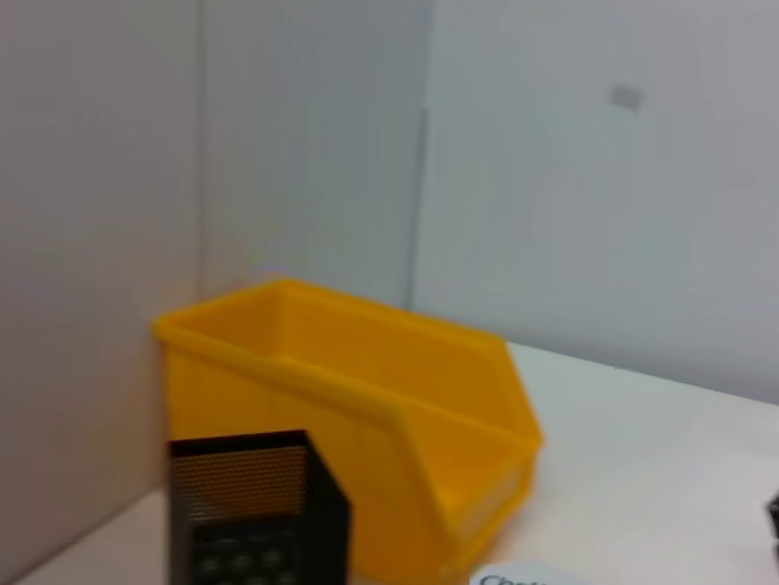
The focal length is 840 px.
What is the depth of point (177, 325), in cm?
54.5
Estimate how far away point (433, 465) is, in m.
0.585
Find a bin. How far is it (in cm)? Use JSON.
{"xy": [430, 483], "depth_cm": 44.5}
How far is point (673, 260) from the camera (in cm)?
84.1
